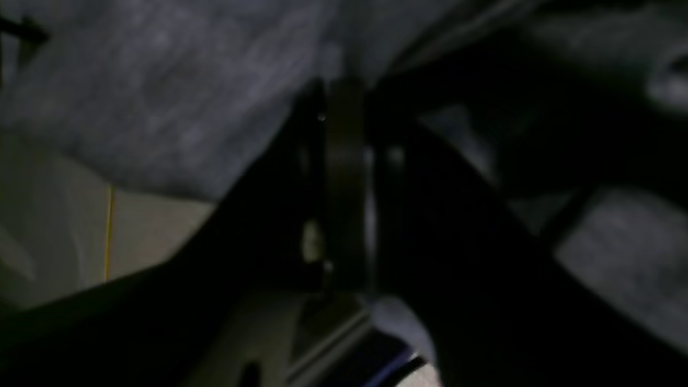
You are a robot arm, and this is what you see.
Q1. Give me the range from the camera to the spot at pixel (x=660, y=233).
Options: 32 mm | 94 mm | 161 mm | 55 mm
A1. 94 mm

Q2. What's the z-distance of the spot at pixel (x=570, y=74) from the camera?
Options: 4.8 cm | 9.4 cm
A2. 9.4 cm

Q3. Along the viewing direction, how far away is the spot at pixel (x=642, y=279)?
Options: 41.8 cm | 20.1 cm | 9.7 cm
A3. 9.7 cm

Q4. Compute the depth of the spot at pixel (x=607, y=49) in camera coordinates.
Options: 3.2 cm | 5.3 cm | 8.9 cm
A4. 8.9 cm

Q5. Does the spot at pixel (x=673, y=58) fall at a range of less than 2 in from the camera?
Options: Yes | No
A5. No

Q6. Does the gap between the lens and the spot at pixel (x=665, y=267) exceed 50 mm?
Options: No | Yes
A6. Yes

